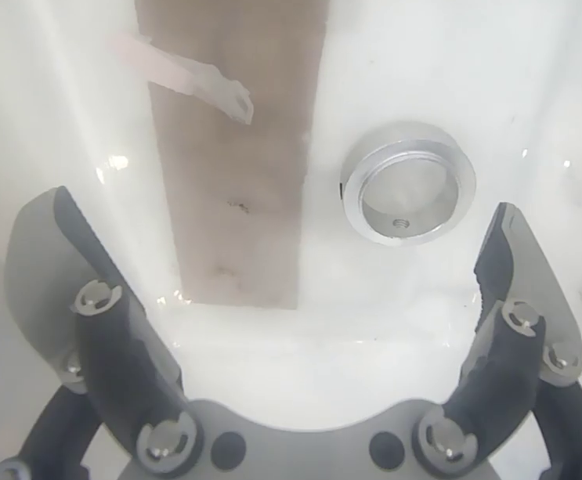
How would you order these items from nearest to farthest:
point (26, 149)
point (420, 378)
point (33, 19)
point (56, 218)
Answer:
point (56, 218) < point (33, 19) < point (26, 149) < point (420, 378)

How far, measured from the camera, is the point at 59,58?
0.127 m

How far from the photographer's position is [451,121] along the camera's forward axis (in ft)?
0.423

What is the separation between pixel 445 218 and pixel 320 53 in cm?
7.9

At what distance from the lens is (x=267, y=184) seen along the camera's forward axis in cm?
15.5

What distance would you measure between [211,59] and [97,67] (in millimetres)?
42

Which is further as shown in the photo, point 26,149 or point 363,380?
point 363,380

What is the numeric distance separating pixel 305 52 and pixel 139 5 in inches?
2.18

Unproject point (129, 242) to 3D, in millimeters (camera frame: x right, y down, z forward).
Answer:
(-78, 1, 186)

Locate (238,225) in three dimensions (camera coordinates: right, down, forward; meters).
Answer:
(-0.024, -0.007, 0.172)

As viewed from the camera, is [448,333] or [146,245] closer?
[146,245]

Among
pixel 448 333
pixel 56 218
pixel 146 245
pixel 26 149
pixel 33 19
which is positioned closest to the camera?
pixel 56 218

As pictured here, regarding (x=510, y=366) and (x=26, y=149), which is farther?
(x=26, y=149)

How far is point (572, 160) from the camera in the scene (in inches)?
5.33

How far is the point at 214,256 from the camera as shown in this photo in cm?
18.6

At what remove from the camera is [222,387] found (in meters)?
0.270

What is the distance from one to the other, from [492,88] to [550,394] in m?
0.096

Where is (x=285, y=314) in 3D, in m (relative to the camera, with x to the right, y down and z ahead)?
(-0.003, 0.040, 0.213)

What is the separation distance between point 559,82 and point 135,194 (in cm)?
17.2

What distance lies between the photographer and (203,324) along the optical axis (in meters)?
0.225

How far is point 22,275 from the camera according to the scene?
0.086m

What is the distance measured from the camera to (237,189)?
0.519 ft
